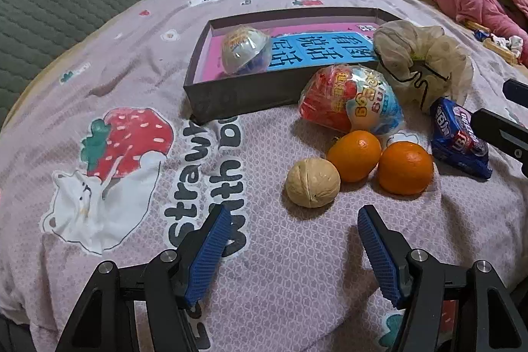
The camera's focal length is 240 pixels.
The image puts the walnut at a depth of 13 cm.
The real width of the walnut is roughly 3 cm.
